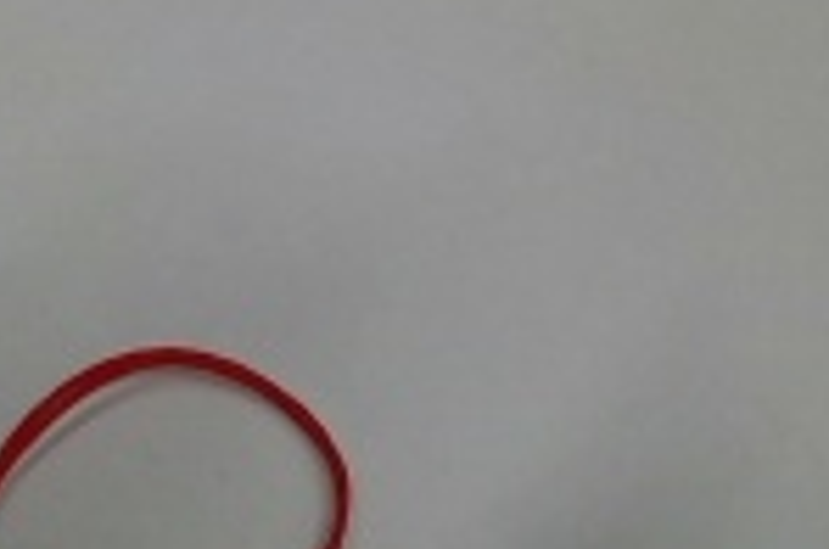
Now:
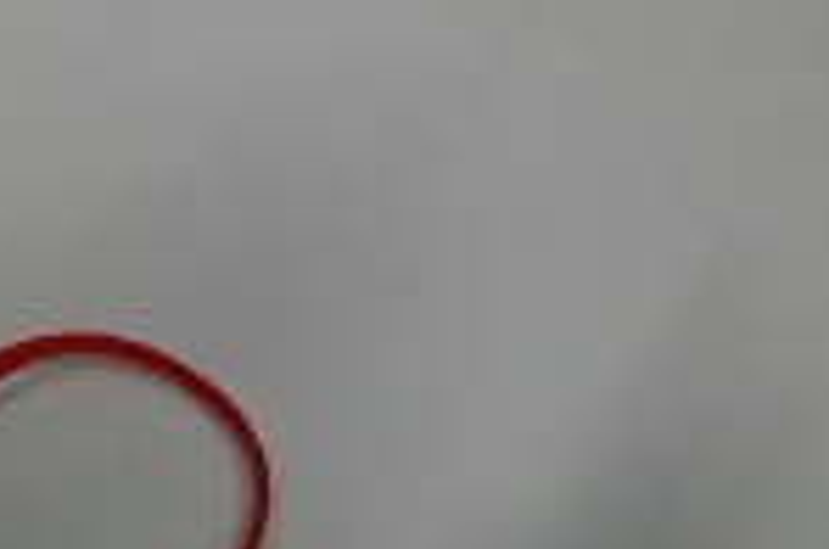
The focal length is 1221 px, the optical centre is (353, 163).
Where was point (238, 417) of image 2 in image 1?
[319, 430]
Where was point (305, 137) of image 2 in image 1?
[378, 180]
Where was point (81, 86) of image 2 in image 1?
[175, 125]
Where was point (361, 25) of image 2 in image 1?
[429, 81]
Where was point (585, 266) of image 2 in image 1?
[633, 308]
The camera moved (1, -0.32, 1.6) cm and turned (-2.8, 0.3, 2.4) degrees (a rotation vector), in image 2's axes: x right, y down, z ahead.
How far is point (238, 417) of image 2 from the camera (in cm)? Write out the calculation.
In image 1: (319, 430)
Lens distortion: small
Without the rotation = (319, 430) rotated by (2.8, -0.3, -2.4) degrees = (323, 369)
Shift in x = 323 - 238 = 85 px
Pixels from centre = 323 - 353 = -30 px
Depth = (focal length · move right - pixels from centre · move ahead) / shift = (1221 · 1 - (-30) · 1.6) / 85 = (1221 - (-48)) / 85 = 1269 / 85 = 14.9 cm
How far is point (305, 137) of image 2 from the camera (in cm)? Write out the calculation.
In image 1: (378, 180)
Lens distortion: small
Without the rotation = (378, 180) rotated by (2.8, -0.3, -2.4) degrees = (371, 119)
Shift in x = 371 - 305 = 66 px
Pixels from centre = 371 - 353 = 18 px
Depth = (focal length · move right - pixels from centre · move ahead) / shift = (1221 · 1 - 18 · 1.6) / 66 = (1221 - 28.8) / 66 = 1192.2 / 66 = 18.1 cm
